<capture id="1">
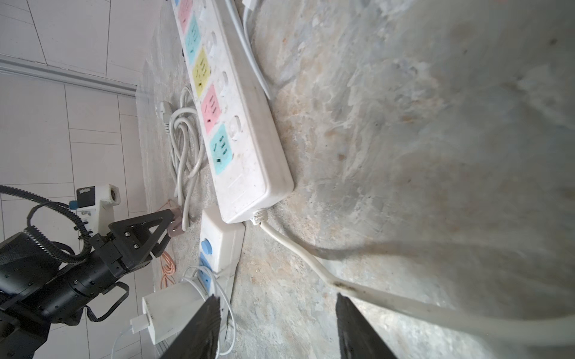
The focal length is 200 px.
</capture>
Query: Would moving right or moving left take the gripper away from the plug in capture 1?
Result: Right.
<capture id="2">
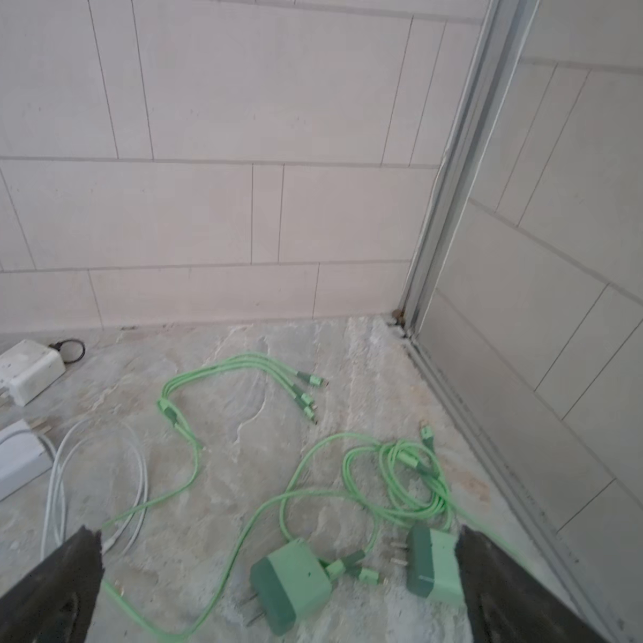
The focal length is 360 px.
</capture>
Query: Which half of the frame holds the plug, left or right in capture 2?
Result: Right.
